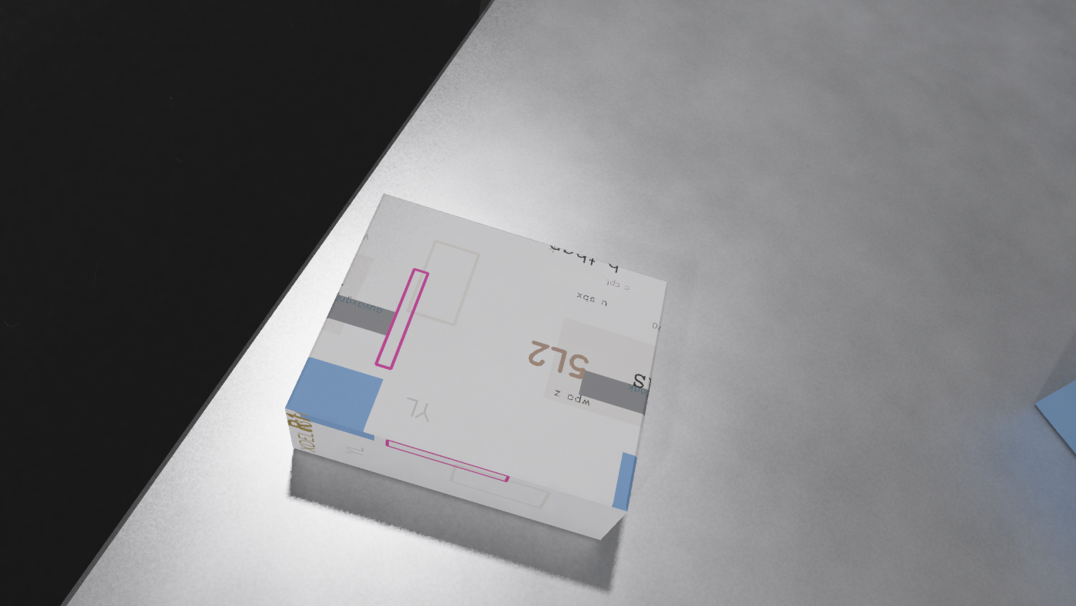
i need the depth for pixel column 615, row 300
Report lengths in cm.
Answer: ~21.5 cm
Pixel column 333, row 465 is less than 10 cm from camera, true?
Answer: No
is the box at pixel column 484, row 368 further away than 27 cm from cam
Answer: No
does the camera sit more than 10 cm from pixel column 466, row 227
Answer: Yes
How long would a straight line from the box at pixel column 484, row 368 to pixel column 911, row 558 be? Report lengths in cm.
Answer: ~13.1 cm
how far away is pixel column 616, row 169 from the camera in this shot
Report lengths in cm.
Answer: ~27.6 cm
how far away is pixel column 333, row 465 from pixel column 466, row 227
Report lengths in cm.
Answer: ~7.2 cm
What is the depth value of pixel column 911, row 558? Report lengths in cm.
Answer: ~22.1 cm
